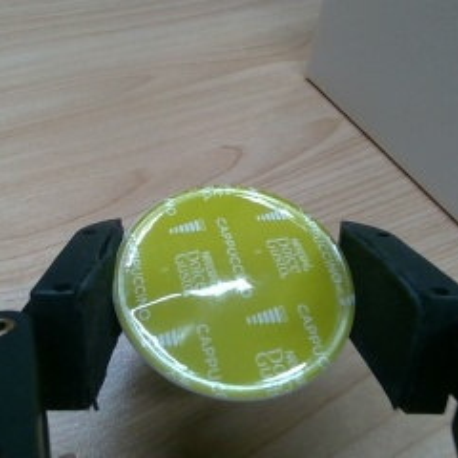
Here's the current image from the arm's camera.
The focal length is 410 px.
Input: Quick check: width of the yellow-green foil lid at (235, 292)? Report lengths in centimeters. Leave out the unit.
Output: 4.6
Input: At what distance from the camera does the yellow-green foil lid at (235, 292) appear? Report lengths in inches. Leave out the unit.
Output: 3.1
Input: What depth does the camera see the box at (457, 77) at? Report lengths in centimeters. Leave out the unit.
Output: 13.4
